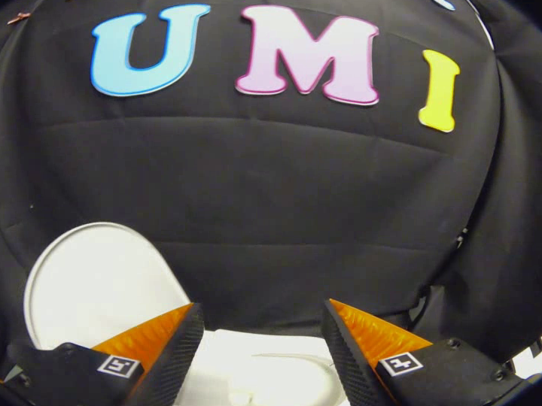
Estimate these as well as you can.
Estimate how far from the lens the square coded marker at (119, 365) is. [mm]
59 millimeters
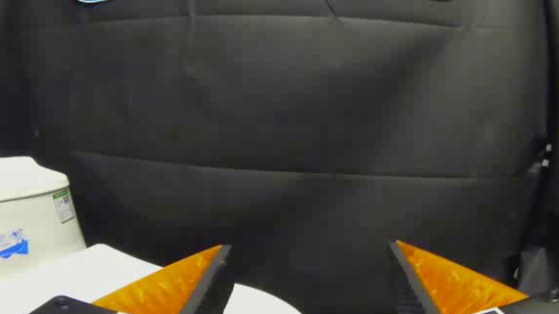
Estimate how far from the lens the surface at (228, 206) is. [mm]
701 millimeters
